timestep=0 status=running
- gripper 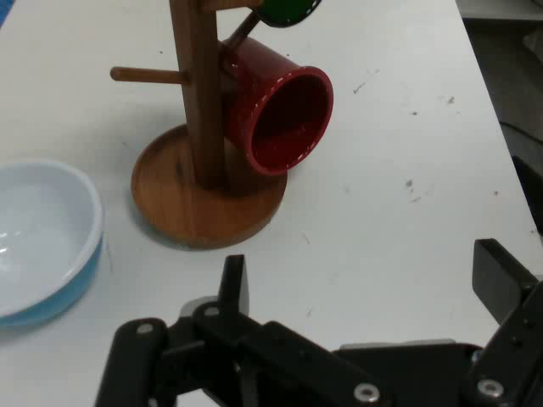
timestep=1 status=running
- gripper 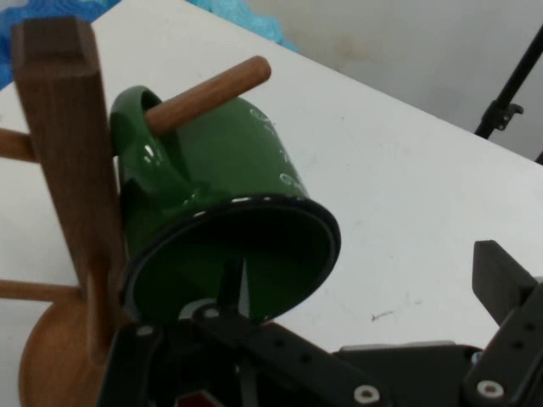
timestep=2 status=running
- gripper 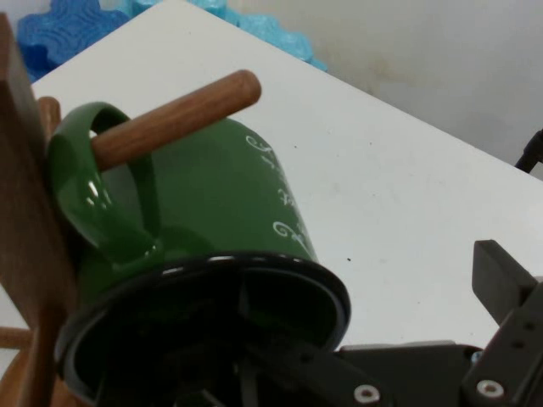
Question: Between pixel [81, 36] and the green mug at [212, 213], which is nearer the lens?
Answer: The closer one is the green mug at [212, 213].

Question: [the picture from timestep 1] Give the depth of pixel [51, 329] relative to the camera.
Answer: The camera is 39.1 cm from pixel [51, 329].

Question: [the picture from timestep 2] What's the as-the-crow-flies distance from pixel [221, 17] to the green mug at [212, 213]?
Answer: Around 64.1 cm, point to point.

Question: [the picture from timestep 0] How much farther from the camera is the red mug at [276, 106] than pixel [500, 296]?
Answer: Around 33.0 cm, I think.

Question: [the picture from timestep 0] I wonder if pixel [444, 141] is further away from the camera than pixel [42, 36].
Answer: Nope.

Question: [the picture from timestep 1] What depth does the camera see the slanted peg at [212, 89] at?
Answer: About 16.9 cm from the camera.

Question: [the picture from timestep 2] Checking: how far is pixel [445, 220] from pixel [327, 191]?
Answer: About 11.2 cm.

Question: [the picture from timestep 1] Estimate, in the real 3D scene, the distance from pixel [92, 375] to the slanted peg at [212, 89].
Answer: Approximately 28.9 cm.

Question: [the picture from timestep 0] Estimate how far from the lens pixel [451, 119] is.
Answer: 55.4 cm, roughly.

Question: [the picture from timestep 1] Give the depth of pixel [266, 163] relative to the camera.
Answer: Depth: 19.7 cm.

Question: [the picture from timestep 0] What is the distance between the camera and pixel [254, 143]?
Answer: That's 47.5 cm.

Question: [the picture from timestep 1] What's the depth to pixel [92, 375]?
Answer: It's 37.9 cm away.

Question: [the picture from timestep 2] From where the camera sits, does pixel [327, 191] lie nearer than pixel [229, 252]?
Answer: Nope.

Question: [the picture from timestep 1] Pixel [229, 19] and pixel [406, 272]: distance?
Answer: It's about 46.5 cm.

